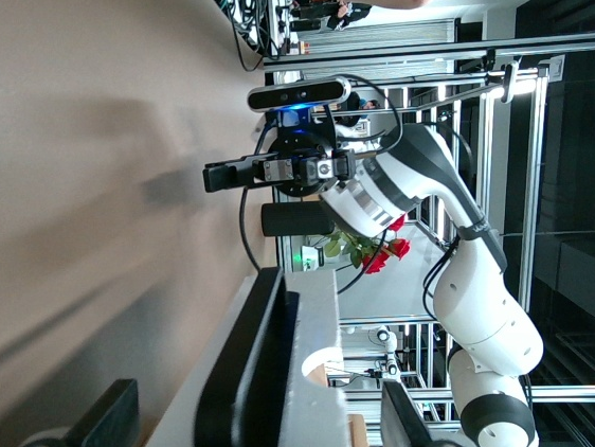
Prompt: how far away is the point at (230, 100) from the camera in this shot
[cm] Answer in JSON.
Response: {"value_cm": 83.4}

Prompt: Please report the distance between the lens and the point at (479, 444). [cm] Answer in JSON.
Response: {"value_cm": 62.4}

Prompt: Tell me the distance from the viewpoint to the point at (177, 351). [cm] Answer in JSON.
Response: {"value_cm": 47.9}

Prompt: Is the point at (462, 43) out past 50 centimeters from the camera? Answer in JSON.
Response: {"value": true}

